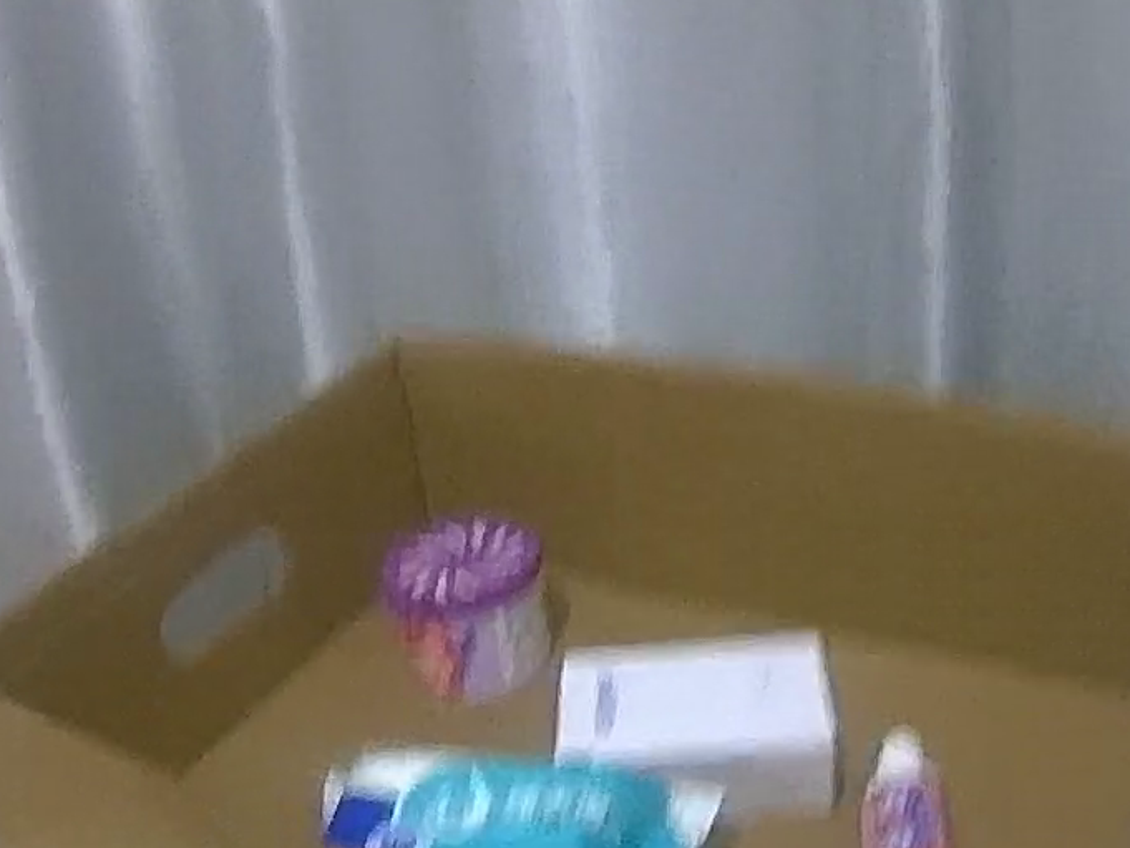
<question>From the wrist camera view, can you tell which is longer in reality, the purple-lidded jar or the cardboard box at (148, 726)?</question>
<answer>The cardboard box.</answer>
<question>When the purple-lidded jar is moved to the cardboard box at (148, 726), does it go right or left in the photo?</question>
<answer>Left.</answer>
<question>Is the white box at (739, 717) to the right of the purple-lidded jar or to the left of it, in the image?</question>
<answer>Right.</answer>
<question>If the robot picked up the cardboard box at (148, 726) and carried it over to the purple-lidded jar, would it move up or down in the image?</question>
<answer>Up.</answer>
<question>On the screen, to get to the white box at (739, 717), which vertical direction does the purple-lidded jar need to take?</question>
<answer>Down.</answer>
